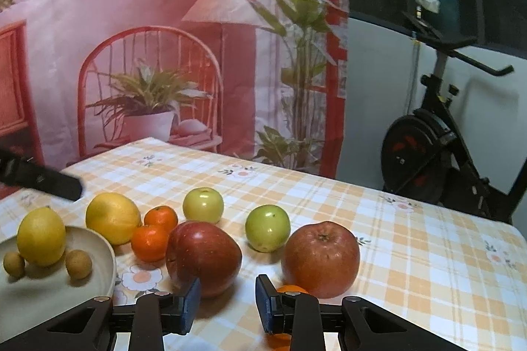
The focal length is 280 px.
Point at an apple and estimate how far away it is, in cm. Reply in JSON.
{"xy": [200, 251], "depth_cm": 20.0}
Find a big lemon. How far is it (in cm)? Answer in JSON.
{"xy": [111, 214], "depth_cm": 26.6}
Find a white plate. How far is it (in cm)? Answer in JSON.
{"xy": [7, 306], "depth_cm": 19.1}
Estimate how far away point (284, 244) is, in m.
0.286
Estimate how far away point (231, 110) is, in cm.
79.2
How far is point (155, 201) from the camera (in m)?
0.379
